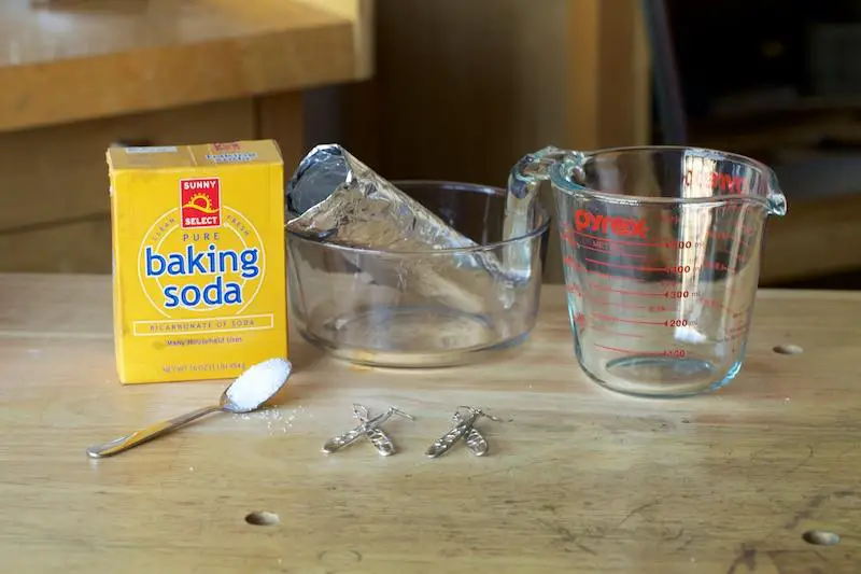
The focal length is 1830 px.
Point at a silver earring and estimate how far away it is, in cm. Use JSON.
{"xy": [367, 431], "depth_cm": 97.6}
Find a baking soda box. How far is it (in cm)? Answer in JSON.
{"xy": [197, 259], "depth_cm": 101.8}
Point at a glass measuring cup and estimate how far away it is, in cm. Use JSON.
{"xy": [658, 259], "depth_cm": 101.3}
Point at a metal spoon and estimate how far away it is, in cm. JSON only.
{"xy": [225, 404], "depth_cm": 100.4}
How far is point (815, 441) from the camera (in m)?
0.975
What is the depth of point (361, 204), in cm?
105.1
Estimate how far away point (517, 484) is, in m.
0.926
